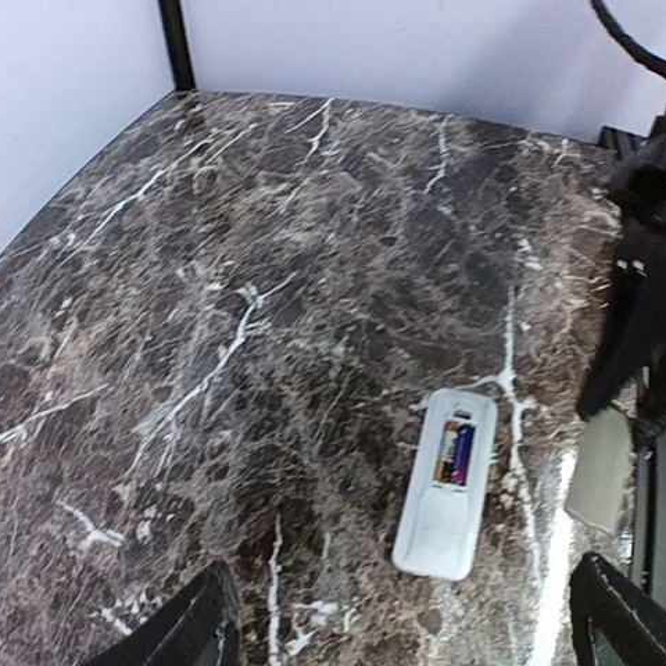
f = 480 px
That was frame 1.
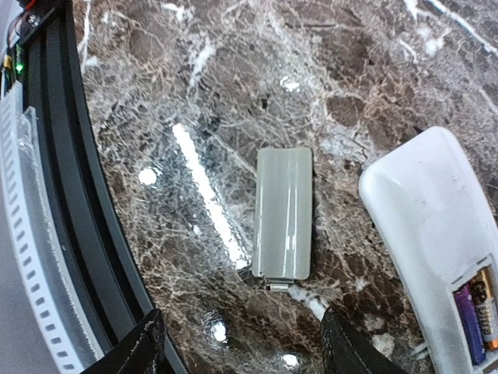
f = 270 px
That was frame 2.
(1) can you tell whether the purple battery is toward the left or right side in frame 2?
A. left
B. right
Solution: B.
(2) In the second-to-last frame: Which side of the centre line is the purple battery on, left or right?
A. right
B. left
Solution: A.
